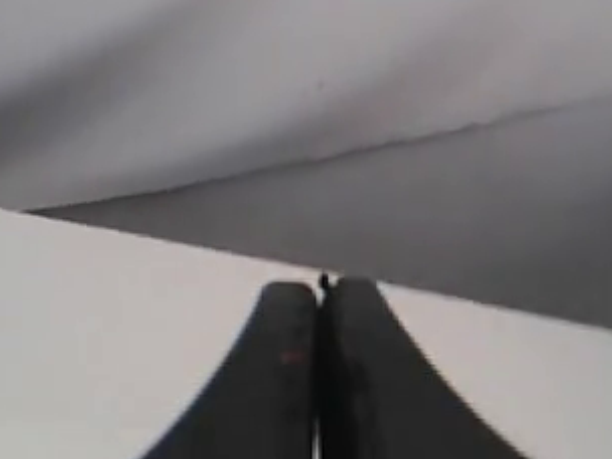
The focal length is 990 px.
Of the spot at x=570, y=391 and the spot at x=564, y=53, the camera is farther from the spot at x=564, y=53.
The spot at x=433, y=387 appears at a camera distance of 9.2 cm.
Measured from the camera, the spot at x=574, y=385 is 68.9 cm away.
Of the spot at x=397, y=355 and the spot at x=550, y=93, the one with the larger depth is the spot at x=550, y=93.
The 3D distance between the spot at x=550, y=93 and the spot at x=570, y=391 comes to 40.3 cm.
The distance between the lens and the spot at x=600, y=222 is 106.9 cm.
